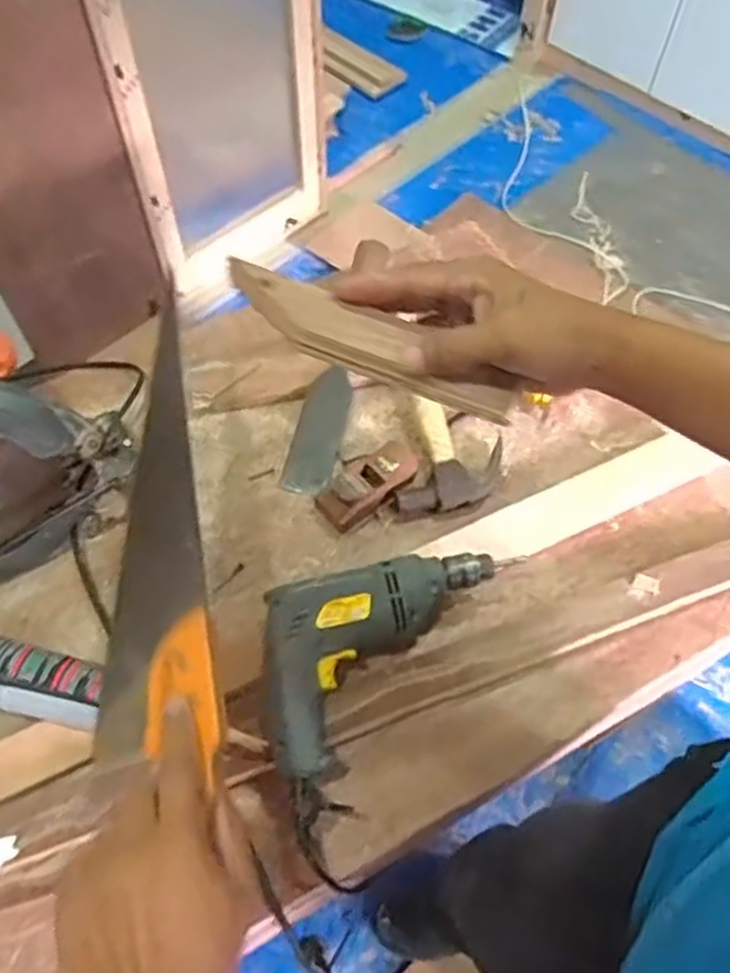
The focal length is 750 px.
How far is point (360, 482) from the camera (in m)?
0.751
